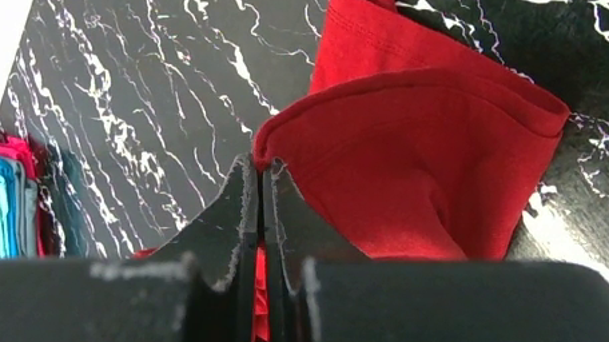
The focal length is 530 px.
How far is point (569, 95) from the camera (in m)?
0.264
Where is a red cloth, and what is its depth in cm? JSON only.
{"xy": [417, 144], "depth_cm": 24.3}
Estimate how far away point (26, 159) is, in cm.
78.6
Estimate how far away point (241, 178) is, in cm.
12.4
